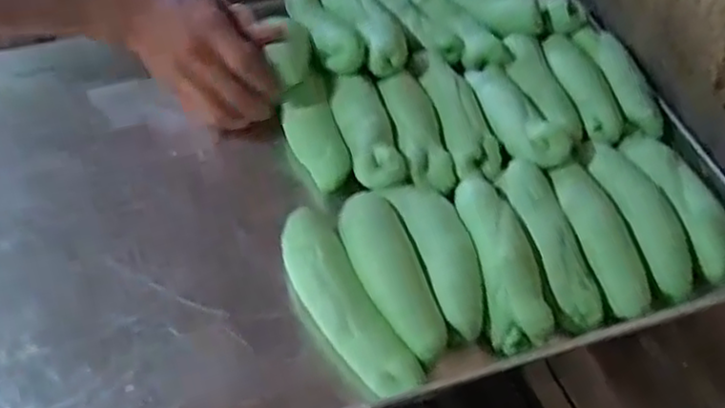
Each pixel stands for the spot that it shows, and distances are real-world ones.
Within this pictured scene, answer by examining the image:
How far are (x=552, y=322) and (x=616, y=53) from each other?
11.63 inches

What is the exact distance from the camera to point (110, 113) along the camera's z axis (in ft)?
2.17

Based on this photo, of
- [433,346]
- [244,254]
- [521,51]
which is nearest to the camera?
[433,346]

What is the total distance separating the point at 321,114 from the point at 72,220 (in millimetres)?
228

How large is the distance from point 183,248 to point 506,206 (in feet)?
0.84

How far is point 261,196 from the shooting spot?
590 mm

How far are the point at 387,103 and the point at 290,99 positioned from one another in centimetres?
8.8

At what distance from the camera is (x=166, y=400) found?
0.49m

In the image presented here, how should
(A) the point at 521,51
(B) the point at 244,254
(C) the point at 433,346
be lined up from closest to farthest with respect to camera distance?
1. (C) the point at 433,346
2. (B) the point at 244,254
3. (A) the point at 521,51

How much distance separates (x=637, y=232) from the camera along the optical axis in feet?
1.84

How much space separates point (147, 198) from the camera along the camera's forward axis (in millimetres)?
603

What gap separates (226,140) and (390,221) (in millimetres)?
181

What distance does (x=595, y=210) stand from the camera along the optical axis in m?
0.56

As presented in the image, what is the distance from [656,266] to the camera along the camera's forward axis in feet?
1.81

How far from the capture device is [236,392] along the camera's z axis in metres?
0.50

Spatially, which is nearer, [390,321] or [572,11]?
[390,321]

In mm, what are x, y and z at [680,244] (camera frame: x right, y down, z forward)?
(251, 32, 559)

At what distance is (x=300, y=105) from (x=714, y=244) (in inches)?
14.26

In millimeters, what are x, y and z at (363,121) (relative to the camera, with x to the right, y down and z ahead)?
(1, -70, 605)

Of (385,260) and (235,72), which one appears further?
(235,72)

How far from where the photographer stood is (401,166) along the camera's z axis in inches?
22.74

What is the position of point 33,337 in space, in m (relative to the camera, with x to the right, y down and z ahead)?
(-0.240, 0.098, 0.518)

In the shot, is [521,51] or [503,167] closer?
[503,167]
